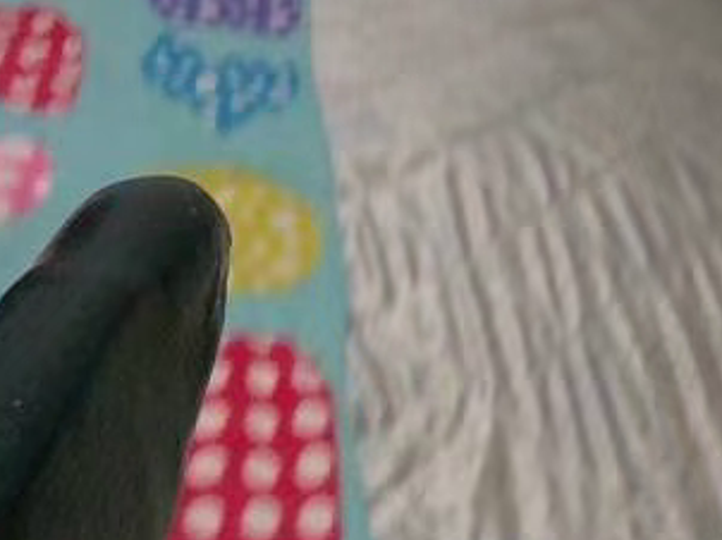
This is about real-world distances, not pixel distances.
Input: What is the distance between the point at <374, 125> and the point at <292, 166>, measured point to point? A rough figure will do. Use a full sentence.
Output: The actual distance between the point at <374, 125> and the point at <292, 166> is close to 0.10 m.
Input: Quick one: depth of the point at <543, 15>? A rough figure will do. Use a full sentence.
Output: Looking through the camera, the point at <543, 15> is about 1.01 m away.
Input: Along the camera's optical axis, how much farther is the point at <292, 166> than the point at <247, 481>? A rough figure will do. Use a full sentence.
Output: The depth gap between the point at <247, 481> and the farther point at <292, 166> is 0.21 m.
Input: Is the point at <476, 483> in front of the point at <374, 125>, as seen from the camera? (yes/no)
Output: yes
Input: Give me the direct distance from the point at <543, 15> to the point at <58, 388>. A rough figure will do. Use a full sentence.
Output: The 3D distance between the point at <543, 15> and the point at <58, 388> comes to 1.01 m.
